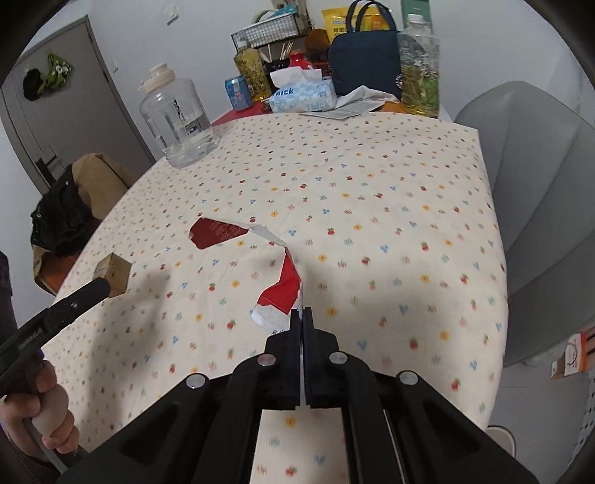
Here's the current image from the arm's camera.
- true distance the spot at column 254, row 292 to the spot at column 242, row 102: 61.6 centimeters
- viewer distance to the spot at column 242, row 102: 55.3 centimeters
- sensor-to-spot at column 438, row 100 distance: 32.2 centimeters
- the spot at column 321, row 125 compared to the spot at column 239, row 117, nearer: The spot at column 321, row 125
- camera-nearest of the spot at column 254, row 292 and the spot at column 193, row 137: The spot at column 254, row 292
